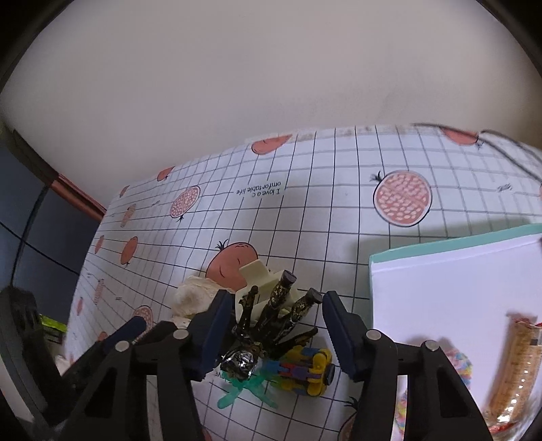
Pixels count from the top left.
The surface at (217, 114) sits 0.356 meters from the camera.
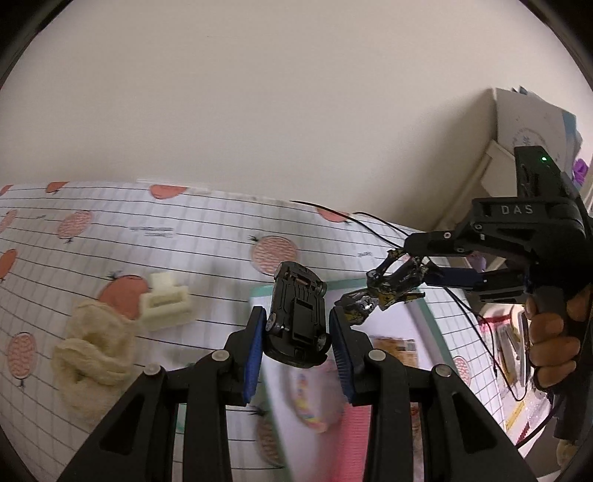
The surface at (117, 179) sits 0.359 meters from the camera.
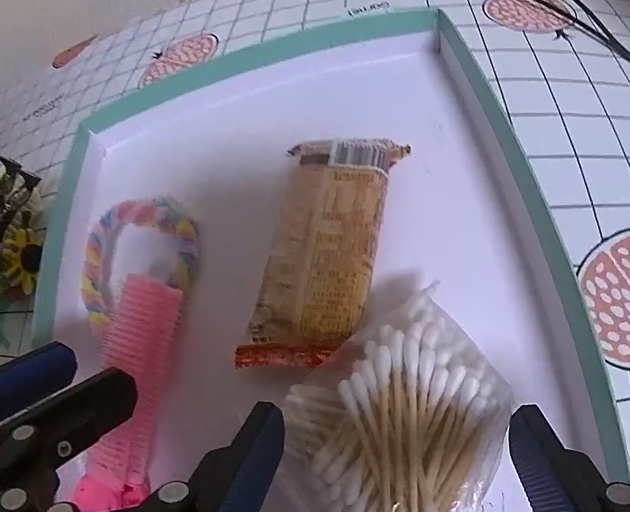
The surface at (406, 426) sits 0.115 meters from the camera.
